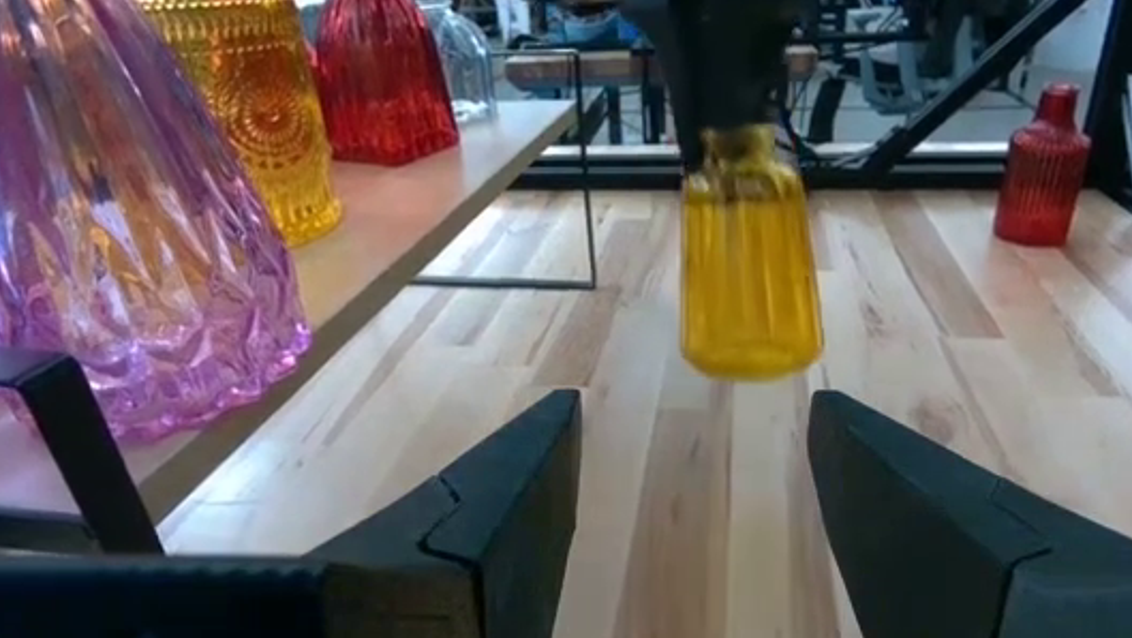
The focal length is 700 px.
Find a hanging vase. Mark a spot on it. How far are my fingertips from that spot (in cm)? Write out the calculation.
Where the fingertips would meet: at (706, 422), depth ≈ 11.0 cm
Hanging vase: at (750, 266), depth ≈ 30.1 cm
Forward = object depth − fingertip depth = 30.1 − 11.0 = 19.1 cm
Right of the fingertips ≈ 3.7 cm
Down from the fingertips ≈ -3.4 cm
Distance = √(forward² + right² + down²) = √(19.1² + 3.7² + (-3.4)²) = 19.7 cm
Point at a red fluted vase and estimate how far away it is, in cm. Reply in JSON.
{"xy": [381, 56], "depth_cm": 34.7}
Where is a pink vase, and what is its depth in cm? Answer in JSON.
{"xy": [103, 210], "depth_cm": 14.3}
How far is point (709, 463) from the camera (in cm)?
36.0
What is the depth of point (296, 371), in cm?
19.4
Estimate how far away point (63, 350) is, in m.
0.14
